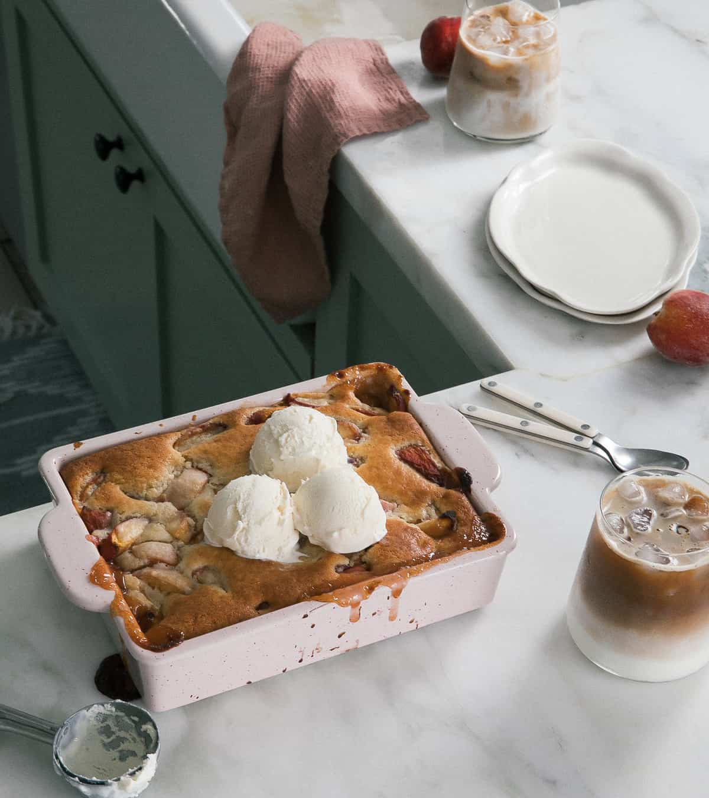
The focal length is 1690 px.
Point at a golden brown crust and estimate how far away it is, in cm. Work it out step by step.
Location: (221, 462)
Endpoints: (100, 545), (457, 475)
Size in the image = sqrt((457 - 100)^2 + (545 - 475)^2) = 364 px
Actual size ≈ 23.6 cm
Depth = focal length * actual size / size in the image = 1690 * 23.6 / 364 = 109.6 cm
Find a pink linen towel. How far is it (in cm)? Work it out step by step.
Location: (296, 154)
Endpoints: (258, 300), (325, 39)
Size in the image = sqrt((325 - 258)^2 + (300 - 39)^2) = 269 px
Actual size ≈ 24.6 cm
Depth = focal length * actual size / size in the image = 1690 * 24.6 / 269 = 154.6 cm
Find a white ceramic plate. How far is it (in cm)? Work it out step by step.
Location: (574, 310)
Endpoints: (497, 264), (660, 306)
Size in the image = sqrt((660 - 497)^2 + (306 - 264)^2) = 168 px
Actual size ≈ 13.4 cm
Depth = focal length * actual size / size in the image = 1690 * 13.4 / 168 = 134.8 cm
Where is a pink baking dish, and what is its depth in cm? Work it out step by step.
Location: (298, 620)
Endpoints: (71, 601), (511, 546)
Size in the image = sqrt((511 - 71)^2 + (601 - 546)^2) = 443 px
Actual size ≈ 27.8 cm
Depth = focal length * actual size / size in the image = 1690 * 27.8 / 443 = 106.1 cm
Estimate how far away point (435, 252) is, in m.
1.391
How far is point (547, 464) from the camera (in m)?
1.222
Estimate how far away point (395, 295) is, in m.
1.486
